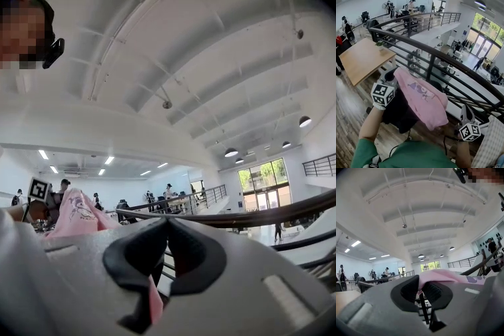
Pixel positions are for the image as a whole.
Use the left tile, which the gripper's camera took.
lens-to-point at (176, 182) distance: 6.64 m.
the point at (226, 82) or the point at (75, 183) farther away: The point at (75, 183).
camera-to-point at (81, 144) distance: 1.62 m.
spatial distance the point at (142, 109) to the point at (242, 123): 4.49 m.
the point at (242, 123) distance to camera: 3.95 m.
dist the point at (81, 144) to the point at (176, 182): 5.71 m.
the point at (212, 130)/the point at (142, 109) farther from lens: The point at (212, 130).
